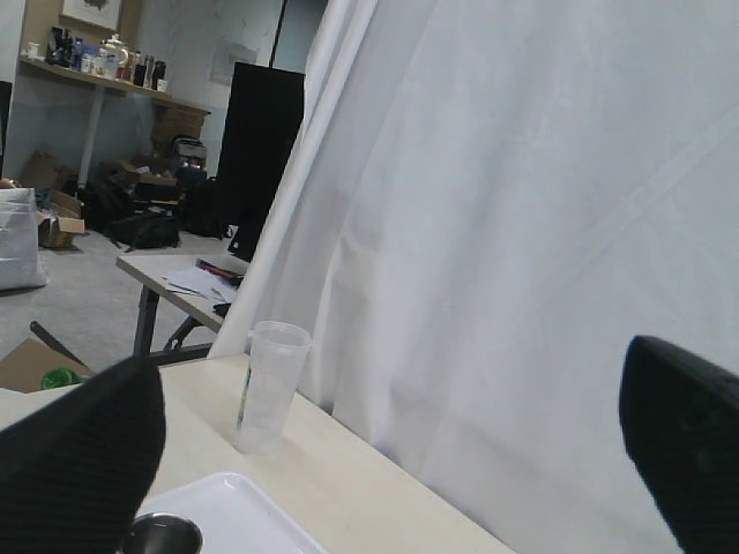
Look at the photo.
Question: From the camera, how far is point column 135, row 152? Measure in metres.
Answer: ~4.957 m

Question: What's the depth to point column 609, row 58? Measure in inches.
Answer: ~29.8 in

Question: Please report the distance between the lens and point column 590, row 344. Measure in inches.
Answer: ~29.5 in

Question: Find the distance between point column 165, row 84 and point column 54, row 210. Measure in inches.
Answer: ~60.8 in

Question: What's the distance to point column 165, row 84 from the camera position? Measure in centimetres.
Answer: ~486.0 cm

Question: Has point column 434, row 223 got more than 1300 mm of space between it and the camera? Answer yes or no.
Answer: no

